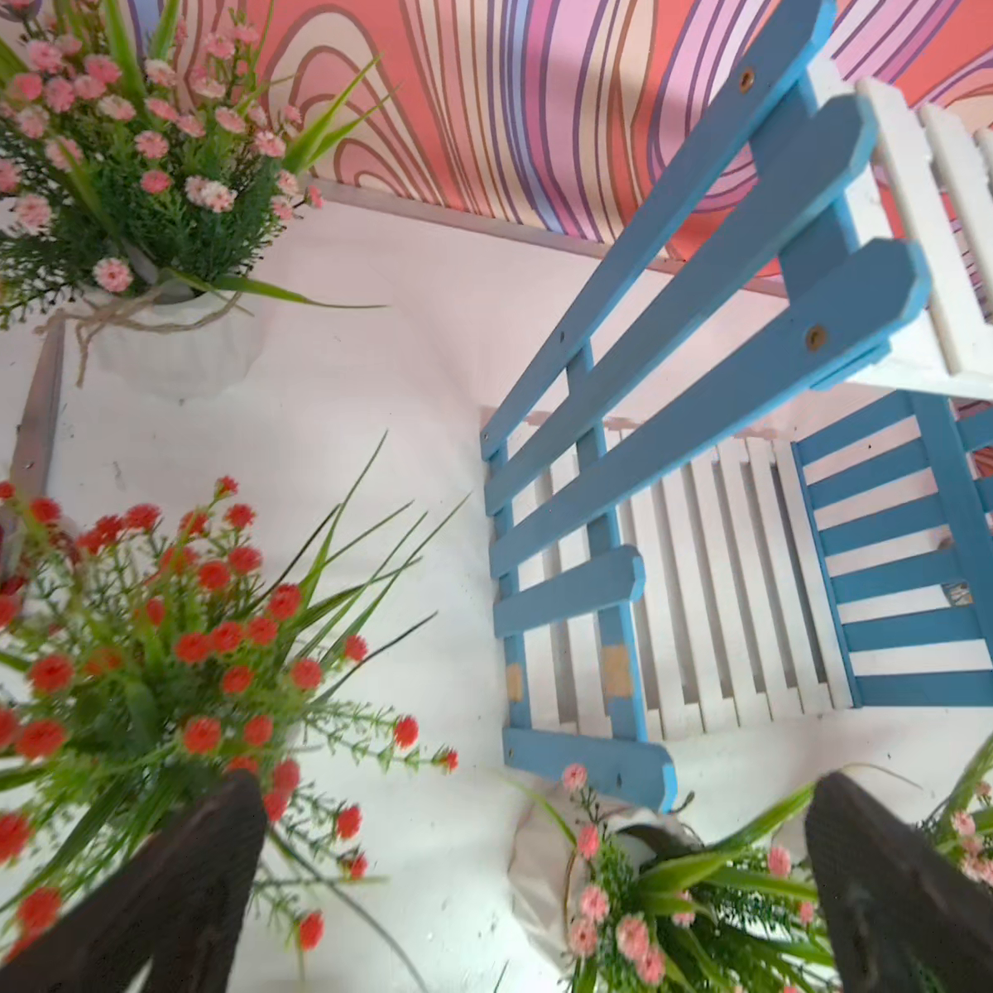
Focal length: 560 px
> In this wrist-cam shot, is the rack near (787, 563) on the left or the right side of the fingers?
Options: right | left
right
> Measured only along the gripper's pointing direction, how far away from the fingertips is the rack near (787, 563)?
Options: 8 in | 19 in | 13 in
13 in
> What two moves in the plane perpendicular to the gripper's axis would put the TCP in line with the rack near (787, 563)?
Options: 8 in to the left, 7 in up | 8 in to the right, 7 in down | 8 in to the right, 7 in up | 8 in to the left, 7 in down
8 in to the right, 7 in down
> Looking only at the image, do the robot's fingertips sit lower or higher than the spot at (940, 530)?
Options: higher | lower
lower
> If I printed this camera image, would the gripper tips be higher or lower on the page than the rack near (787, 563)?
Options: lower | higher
lower
